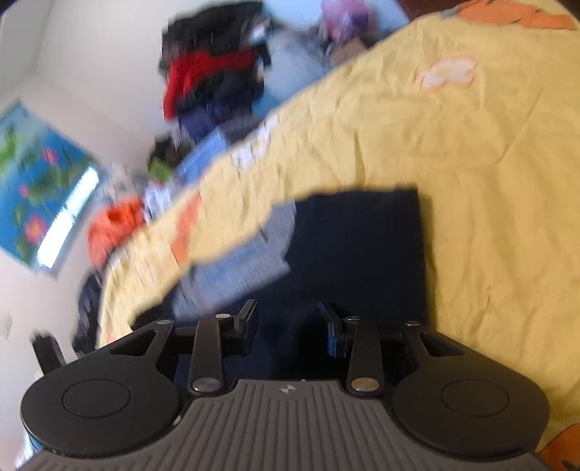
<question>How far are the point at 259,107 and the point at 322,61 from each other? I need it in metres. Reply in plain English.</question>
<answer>As the crow flies, the point at 259,107 to the point at 322,61 is 0.460 m.</answer>
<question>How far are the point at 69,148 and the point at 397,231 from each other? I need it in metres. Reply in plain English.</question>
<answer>As the crow flies, the point at 69,148 to the point at 397,231 is 2.865 m.</answer>
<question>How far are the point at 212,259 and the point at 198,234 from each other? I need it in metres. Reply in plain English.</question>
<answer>As the crow flies, the point at 212,259 to the point at 198,234 is 0.094 m.</answer>
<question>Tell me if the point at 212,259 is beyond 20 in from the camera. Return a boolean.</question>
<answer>false</answer>
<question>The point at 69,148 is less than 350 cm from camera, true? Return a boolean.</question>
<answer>true</answer>
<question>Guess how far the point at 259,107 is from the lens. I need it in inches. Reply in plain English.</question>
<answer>In camera coordinates, the point at 259,107 has a depth of 55.7 in.</answer>
